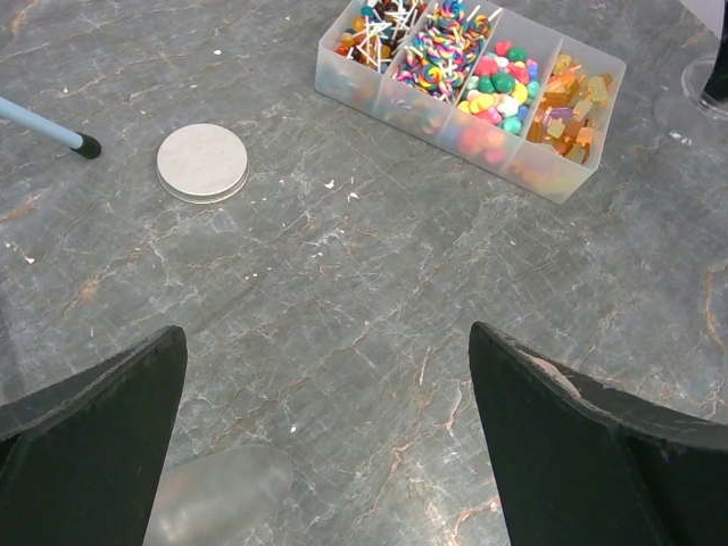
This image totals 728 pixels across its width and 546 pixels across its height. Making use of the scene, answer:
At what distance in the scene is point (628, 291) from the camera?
1.582ft

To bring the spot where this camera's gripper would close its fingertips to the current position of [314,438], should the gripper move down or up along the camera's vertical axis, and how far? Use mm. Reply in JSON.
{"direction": "down", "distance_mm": 106}

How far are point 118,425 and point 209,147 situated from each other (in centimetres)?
39.5

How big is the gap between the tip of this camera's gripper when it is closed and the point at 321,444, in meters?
0.25

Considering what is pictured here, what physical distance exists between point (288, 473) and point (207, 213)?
23.2 cm

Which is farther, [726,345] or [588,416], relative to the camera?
[726,345]

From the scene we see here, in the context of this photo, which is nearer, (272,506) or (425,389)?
(272,506)

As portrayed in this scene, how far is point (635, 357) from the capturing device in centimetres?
45.3

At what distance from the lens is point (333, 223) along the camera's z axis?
1.489 ft

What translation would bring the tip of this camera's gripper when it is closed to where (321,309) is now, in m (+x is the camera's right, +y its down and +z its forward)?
(-0.025, 0.012, 0.267)

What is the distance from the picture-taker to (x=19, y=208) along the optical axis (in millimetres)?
403

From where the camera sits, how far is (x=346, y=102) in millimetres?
514

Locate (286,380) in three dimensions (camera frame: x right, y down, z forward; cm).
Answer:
(-6.2, 8.5, 38.5)

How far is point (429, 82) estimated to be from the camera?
1.674 feet

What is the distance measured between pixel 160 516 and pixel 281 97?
0.40 m

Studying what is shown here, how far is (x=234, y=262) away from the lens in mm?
419

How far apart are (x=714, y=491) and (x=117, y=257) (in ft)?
1.40

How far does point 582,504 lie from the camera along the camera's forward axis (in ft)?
0.28

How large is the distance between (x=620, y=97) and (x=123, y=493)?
2.179ft

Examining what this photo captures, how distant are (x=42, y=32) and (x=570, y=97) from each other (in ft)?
1.84

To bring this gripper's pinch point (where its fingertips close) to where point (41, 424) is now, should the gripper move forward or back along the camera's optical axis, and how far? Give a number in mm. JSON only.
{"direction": "back", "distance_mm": 73}

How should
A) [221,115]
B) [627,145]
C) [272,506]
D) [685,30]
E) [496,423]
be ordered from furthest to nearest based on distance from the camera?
[685,30]
[627,145]
[221,115]
[272,506]
[496,423]

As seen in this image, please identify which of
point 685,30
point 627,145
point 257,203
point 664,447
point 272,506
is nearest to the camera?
point 664,447

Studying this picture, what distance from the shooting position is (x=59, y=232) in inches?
15.76

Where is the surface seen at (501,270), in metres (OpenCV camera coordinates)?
(0.126, -0.003, 0.466)

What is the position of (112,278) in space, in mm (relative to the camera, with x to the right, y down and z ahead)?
(-208, 4, 392)
